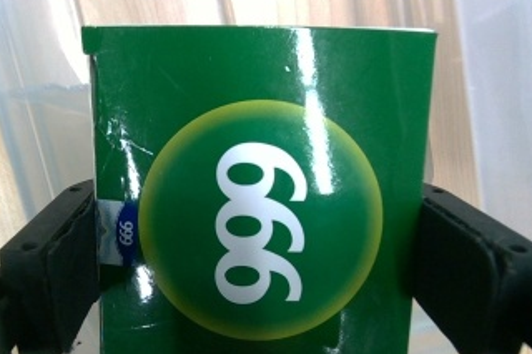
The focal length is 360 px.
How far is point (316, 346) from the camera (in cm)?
8.2
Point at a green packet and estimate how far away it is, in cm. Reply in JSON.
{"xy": [260, 122], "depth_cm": 7.4}
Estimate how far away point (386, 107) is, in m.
0.074
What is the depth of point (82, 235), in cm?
7.4
